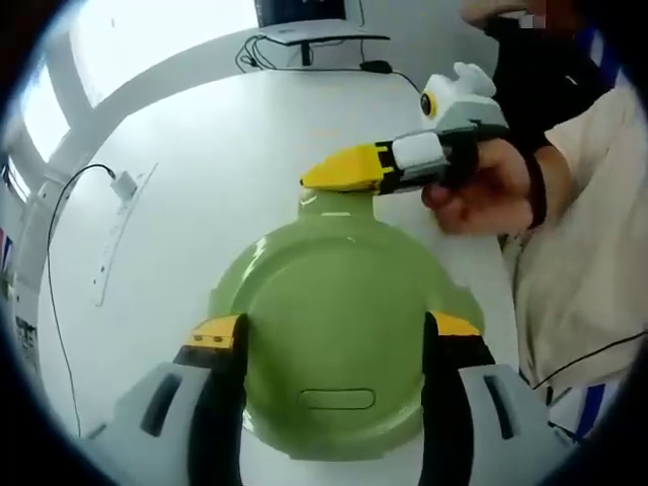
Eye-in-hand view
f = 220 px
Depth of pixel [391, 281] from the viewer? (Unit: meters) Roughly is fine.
0.12 meters

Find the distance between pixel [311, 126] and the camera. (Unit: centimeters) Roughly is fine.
33 centimeters

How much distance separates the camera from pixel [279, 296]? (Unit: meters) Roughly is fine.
0.12 meters

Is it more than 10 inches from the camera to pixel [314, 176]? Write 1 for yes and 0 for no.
0

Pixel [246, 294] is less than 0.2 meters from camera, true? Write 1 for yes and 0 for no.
1

